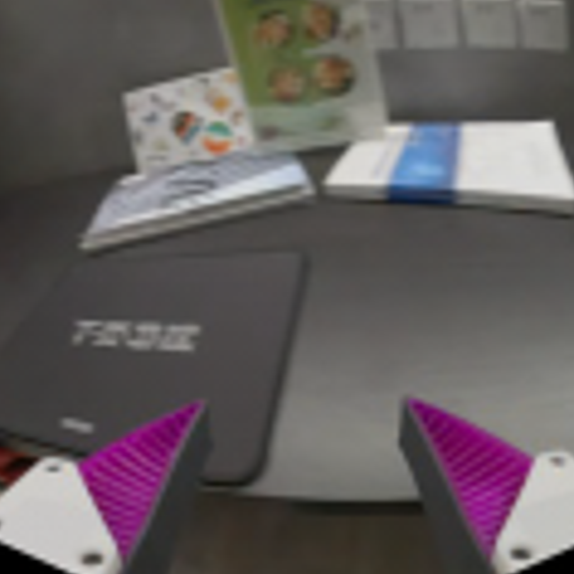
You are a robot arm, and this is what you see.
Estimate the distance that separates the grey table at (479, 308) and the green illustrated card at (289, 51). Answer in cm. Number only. 45
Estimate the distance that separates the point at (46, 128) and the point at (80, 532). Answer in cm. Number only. 91
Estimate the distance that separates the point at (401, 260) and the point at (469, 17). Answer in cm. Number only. 45
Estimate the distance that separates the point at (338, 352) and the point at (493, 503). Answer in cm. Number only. 23
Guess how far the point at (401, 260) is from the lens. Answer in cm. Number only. 39
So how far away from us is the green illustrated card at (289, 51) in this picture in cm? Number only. 55
